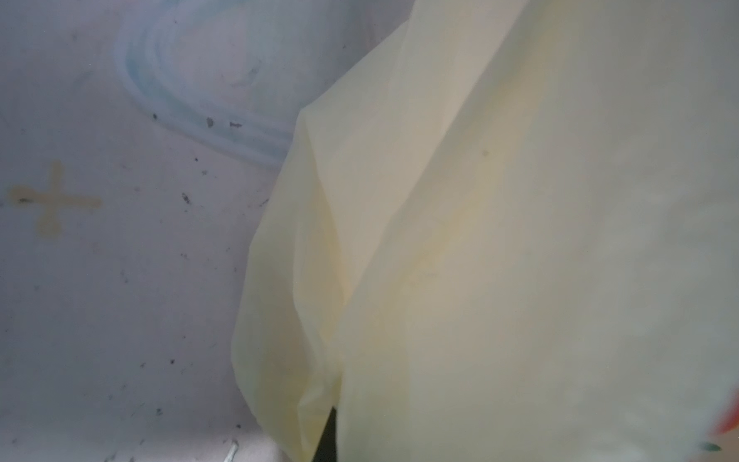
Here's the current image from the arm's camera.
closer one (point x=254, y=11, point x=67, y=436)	Point x=67, y=436
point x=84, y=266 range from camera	9.1 centimeters
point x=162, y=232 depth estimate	10.0 centimeters
